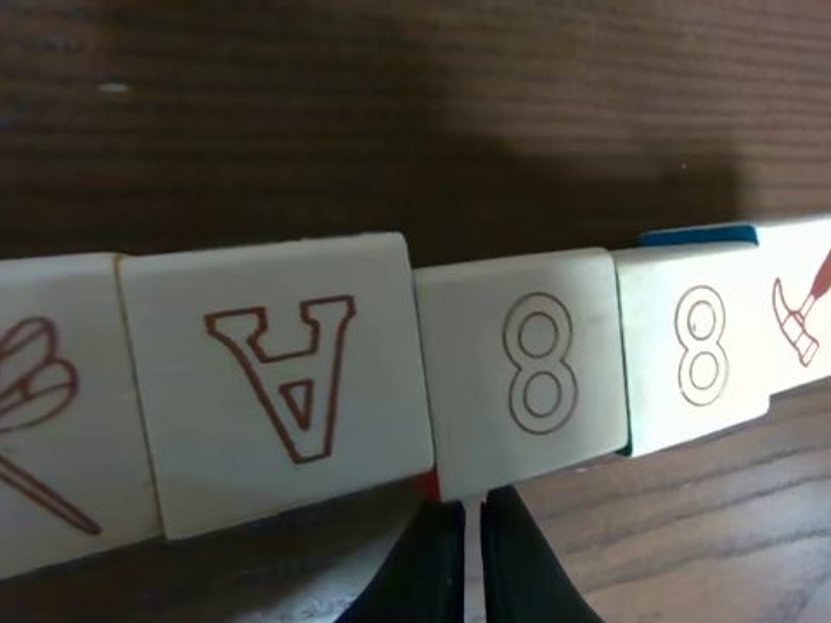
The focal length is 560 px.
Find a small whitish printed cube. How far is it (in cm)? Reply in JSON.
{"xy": [37, 499], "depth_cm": 5.2}
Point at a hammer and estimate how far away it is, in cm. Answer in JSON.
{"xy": [790, 317], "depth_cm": 9.6}
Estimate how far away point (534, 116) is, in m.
0.107
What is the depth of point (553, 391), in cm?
7.6
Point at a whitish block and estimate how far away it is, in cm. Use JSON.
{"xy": [274, 327], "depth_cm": 6.1}
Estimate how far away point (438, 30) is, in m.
0.098
